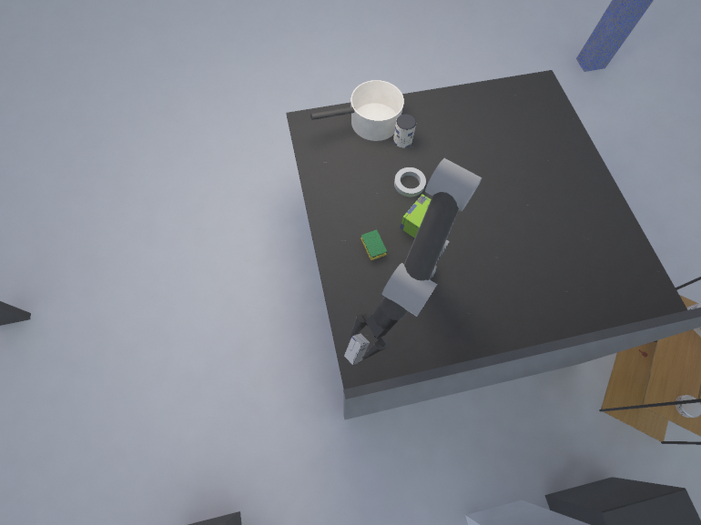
[request] Looking at this photo, what's the depth of the box at (356,348) (metres)? Leave out the unit.
[reply] 0.98
[request] quick q: the can at (404,130) under 0.94 m from the cam? Answer yes or no.
[reply] no
[request] If I drew a straight line from the spot at pixel (472,212) to the can at (404,130), how long would it be (metres)? Leave out the unit.
[reply] 0.39
[request] Need to know if the spot at pixel (404,239) is further from the camera than the spot at pixel (5,260). Answer yes or no.
[reply] no
[request] Is it the case that the spot at pixel (634,320) is closer to the camera than the pot at (371,106)? Answer yes or no.
[reply] yes
